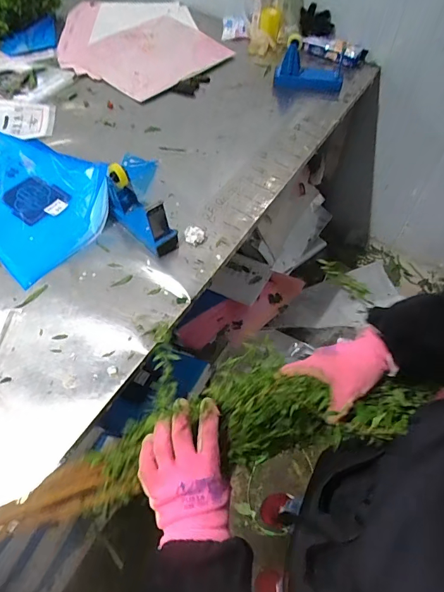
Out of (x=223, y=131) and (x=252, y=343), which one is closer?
(x=223, y=131)

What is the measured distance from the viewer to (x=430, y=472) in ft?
0.98

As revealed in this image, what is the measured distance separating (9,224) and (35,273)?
6.21 inches

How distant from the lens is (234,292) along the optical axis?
4.860 feet

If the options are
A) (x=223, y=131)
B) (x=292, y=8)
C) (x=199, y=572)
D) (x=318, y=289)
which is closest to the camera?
(x=199, y=572)

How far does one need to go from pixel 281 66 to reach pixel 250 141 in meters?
0.29

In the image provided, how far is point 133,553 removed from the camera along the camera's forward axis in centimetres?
100.1

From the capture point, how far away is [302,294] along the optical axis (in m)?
1.61

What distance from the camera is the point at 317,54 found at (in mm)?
1264

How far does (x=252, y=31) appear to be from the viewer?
1.28 m

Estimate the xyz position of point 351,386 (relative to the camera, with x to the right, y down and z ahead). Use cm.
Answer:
(15.5, 10.8, 47.6)

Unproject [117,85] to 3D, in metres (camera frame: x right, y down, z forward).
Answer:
(-0.313, -0.633, 1.205)

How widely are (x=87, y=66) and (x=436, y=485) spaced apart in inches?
55.35

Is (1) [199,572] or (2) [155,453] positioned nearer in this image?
(1) [199,572]

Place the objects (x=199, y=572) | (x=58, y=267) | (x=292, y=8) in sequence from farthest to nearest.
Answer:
(x=292, y=8)
(x=58, y=267)
(x=199, y=572)

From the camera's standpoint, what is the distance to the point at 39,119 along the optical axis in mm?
1115

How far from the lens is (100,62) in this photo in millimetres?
1233

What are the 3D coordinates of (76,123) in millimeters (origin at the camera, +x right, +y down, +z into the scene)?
(-415, -492, 1140)

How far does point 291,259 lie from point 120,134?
0.84m

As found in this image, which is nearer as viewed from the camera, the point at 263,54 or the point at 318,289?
the point at 263,54

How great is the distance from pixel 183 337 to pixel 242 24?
102.8cm

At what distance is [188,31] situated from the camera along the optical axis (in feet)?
4.14

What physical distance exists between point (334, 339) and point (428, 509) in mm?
1439
